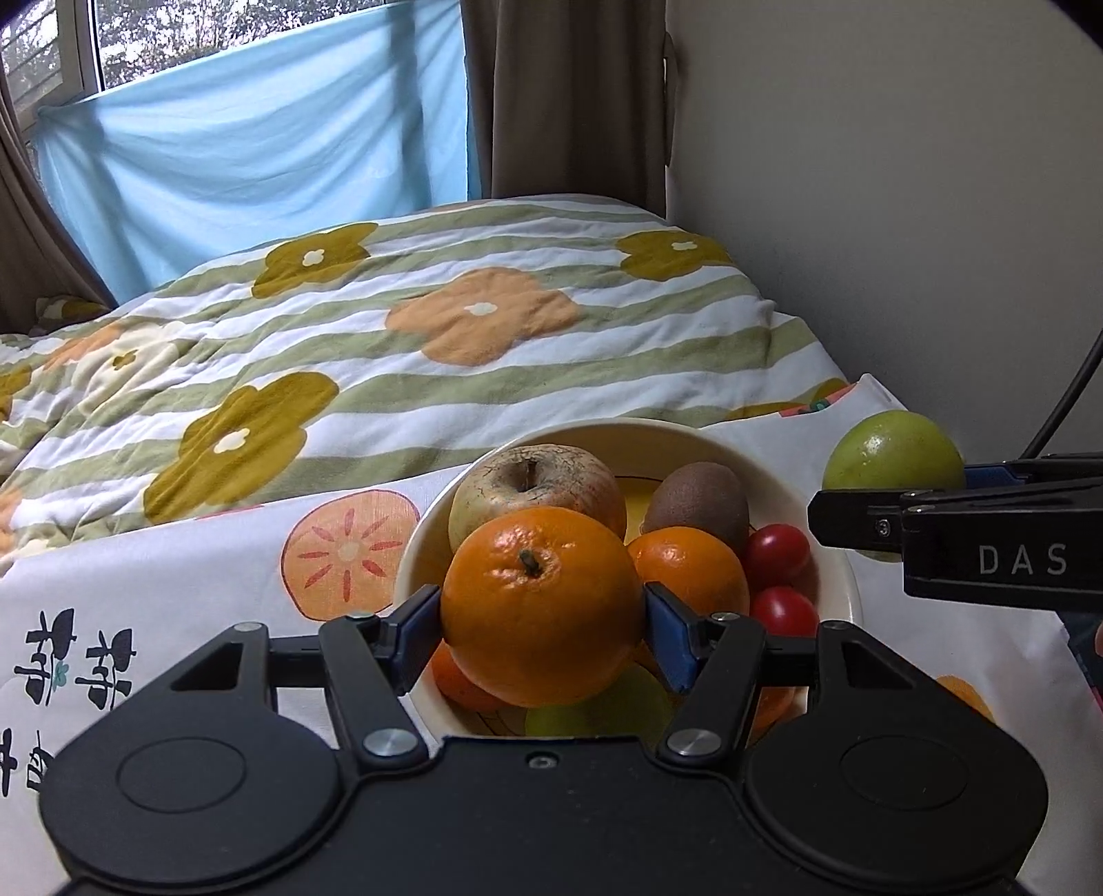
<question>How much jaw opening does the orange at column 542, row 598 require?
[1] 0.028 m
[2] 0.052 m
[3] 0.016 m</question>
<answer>2</answer>
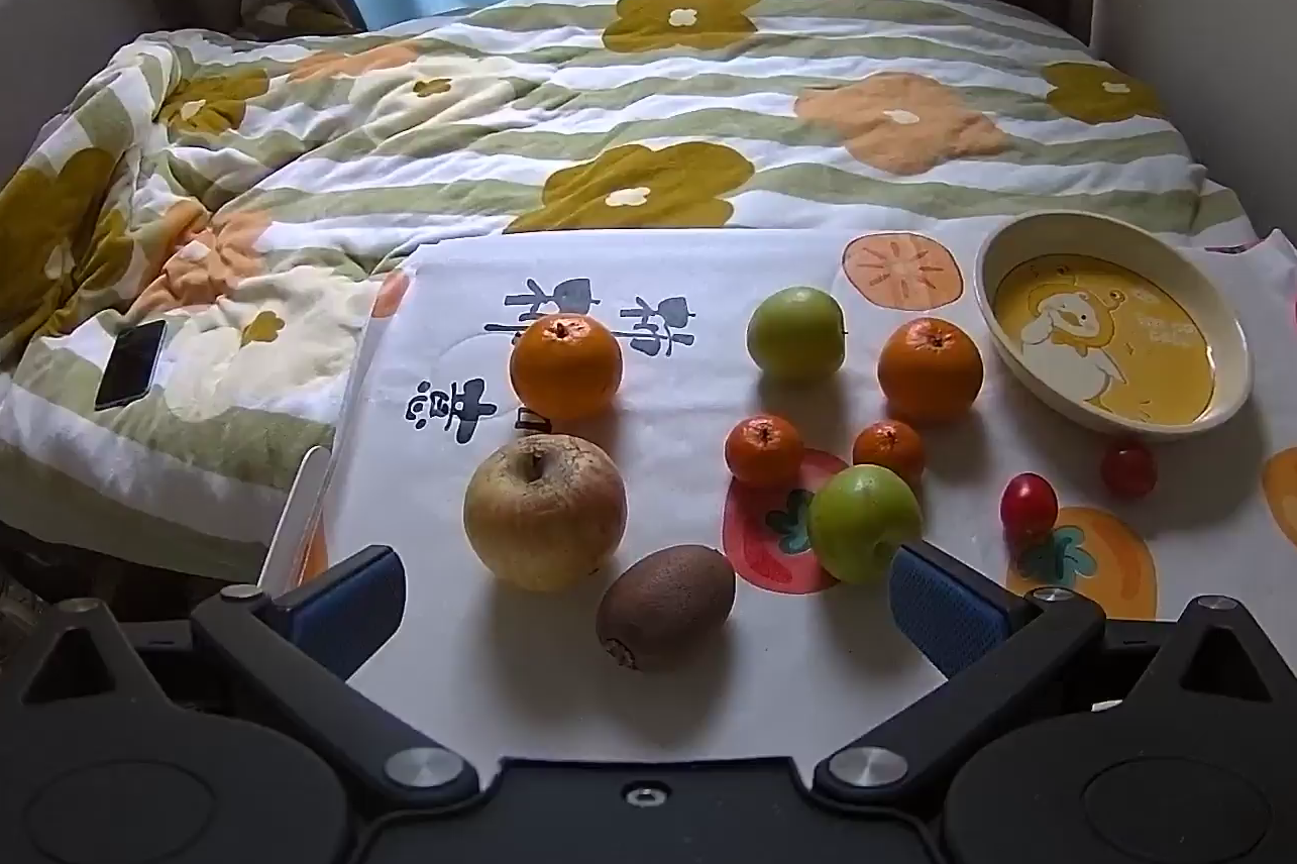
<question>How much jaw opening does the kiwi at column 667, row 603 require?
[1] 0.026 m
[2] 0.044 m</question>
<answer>2</answer>
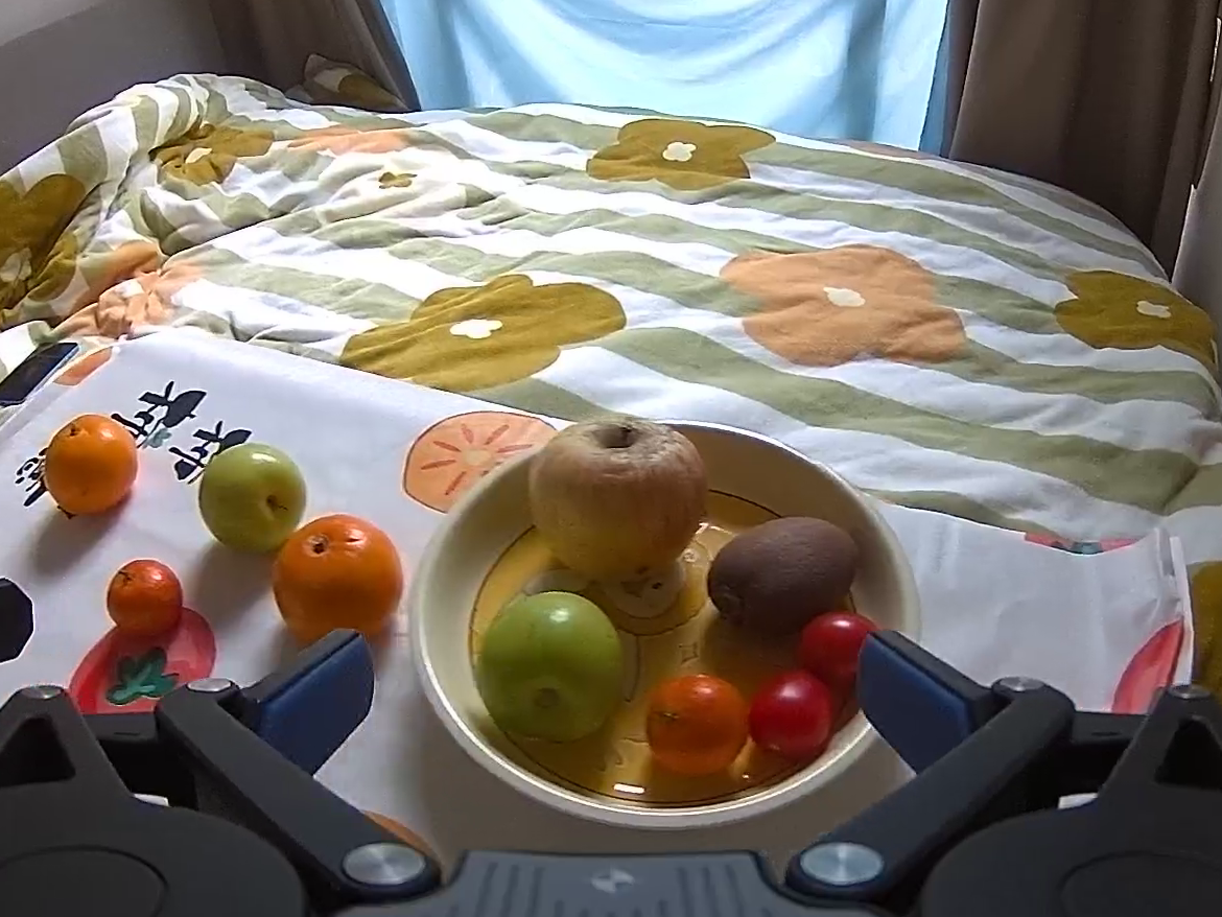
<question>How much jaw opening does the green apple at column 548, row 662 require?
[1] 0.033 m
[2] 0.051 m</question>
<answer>2</answer>
